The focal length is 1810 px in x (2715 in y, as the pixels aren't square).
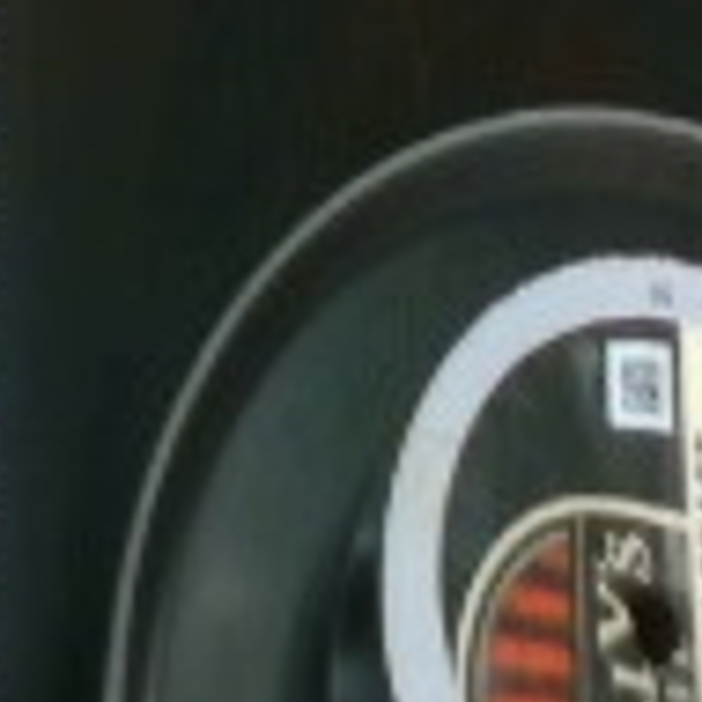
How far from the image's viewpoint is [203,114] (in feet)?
1.49

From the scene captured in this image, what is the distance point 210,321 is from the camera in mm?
451

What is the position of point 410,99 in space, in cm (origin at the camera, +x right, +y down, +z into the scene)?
(1.5, -4.2, 45.6)

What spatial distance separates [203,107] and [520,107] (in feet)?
0.26

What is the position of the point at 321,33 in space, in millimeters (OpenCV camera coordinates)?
(-7, -53, 456)

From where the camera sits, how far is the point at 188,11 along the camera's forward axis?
45.5cm

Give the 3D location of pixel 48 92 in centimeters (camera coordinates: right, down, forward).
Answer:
(-7.6, -4.3, 45.3)

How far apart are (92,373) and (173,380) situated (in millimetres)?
20

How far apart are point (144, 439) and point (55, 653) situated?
42 mm

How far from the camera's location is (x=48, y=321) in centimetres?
45.2

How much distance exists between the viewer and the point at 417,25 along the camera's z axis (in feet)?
1.50

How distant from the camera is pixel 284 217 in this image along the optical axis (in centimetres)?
45.4

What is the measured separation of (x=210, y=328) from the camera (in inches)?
17.75

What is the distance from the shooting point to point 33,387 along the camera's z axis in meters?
0.45

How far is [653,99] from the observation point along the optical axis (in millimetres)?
458
